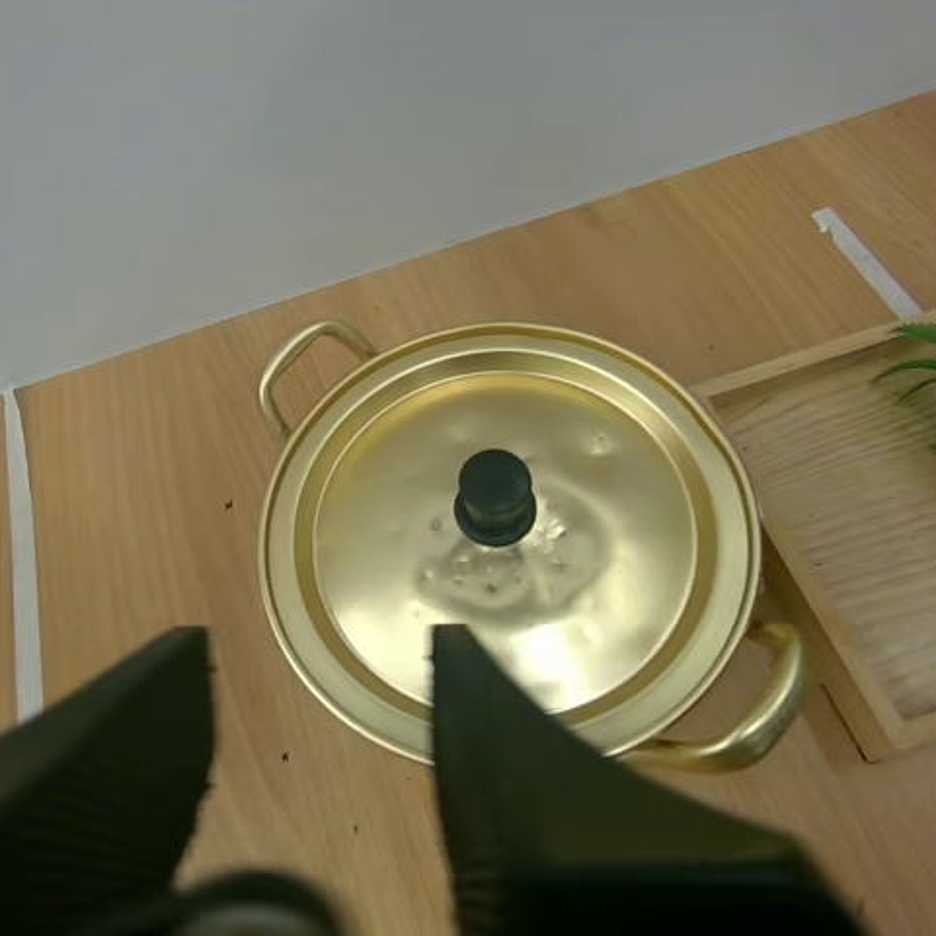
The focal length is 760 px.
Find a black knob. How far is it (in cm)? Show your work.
Location: (494, 496)
Edge pixels: (455, 498), (535, 498)
Size in the image = 535 - 455 = 80 px
Real size ≈ 2.6 cm
Distance = focal length * real size / size in the image = 760 * 2.6 / 80 = 24.7 cm
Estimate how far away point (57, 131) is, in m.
0.309
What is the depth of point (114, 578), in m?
0.357
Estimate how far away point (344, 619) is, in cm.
25.7
